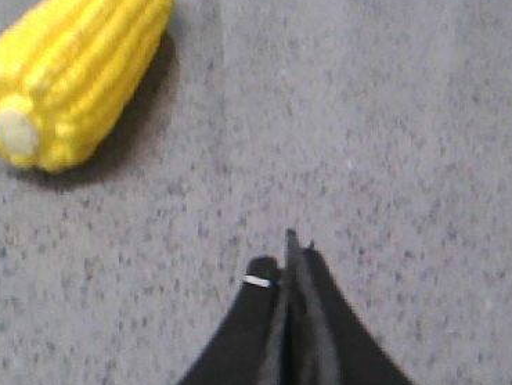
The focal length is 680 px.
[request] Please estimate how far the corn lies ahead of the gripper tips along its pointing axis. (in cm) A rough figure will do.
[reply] 12 centimetres.
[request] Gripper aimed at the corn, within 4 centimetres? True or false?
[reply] False.
